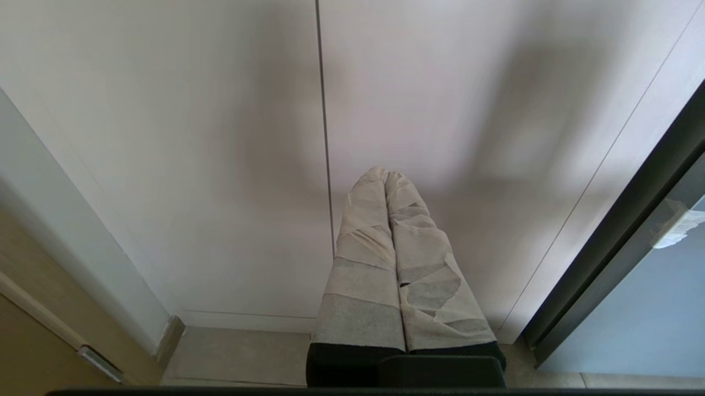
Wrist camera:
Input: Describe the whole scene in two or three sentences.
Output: A gripper with two fingers wrapped in off-white tape points toward large, pale, flat panels separated by a thin dark seam. Soft shadows fall across the panels, and a strip of light tiled floor shows below them. A wooden surface is at the lower left, and a dark-framed grey panel stands on the right.
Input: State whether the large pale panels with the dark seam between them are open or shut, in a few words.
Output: They are shut.
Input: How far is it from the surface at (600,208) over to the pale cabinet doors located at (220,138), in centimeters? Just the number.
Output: 67.5
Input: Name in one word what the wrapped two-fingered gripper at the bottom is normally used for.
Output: Grasping
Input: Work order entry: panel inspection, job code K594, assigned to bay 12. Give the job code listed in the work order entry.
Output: K594
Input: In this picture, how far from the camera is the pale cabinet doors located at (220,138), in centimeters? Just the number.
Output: 56.3
